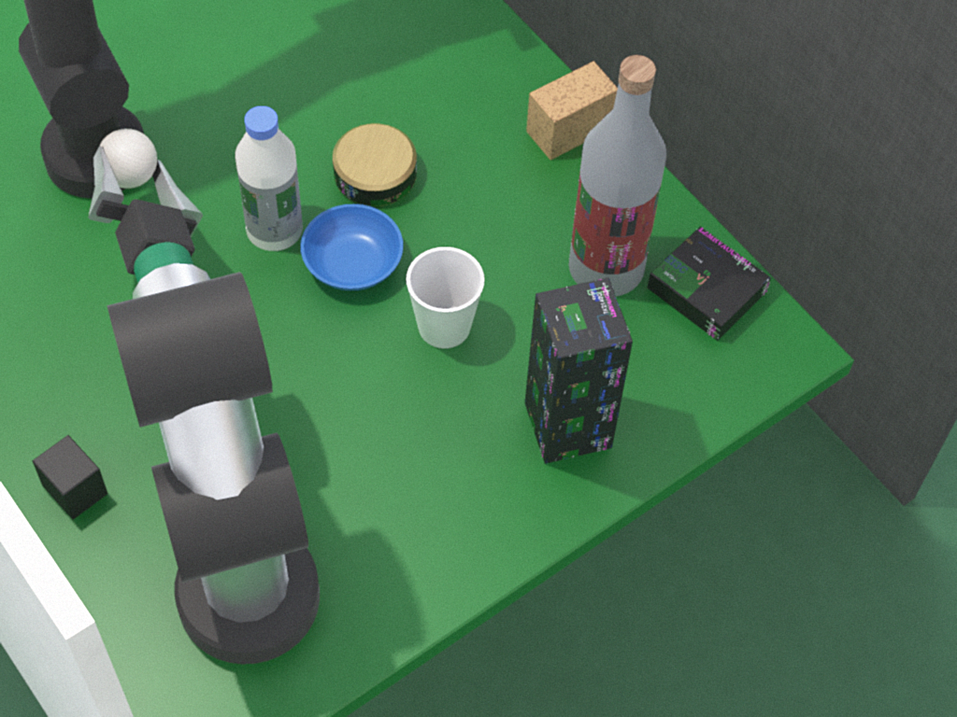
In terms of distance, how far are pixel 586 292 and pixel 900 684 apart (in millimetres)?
917

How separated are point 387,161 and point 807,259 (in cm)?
65.0

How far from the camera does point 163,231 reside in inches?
63.59

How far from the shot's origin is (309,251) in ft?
5.780

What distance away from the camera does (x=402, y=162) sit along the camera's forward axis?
5.898 feet

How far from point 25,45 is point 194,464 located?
1.788 ft

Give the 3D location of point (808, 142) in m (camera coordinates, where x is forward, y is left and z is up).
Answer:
(2.069, -0.383, 0.251)

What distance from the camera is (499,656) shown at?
2206 millimetres

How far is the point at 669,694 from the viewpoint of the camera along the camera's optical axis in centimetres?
218.7

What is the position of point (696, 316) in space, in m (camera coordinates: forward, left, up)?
(1.736, -0.212, 0.041)

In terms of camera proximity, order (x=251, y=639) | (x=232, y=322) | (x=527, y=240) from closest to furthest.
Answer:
(x=232, y=322) < (x=251, y=639) < (x=527, y=240)

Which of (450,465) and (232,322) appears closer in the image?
(232,322)

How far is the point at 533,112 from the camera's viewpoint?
1.827 meters

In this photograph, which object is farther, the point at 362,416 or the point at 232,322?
the point at 362,416

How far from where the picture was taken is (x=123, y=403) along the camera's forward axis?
168.6 cm

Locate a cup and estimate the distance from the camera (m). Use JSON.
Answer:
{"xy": [445, 289], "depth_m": 1.731}

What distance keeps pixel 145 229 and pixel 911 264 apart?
89.6 centimetres

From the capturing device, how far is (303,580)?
1.561 metres
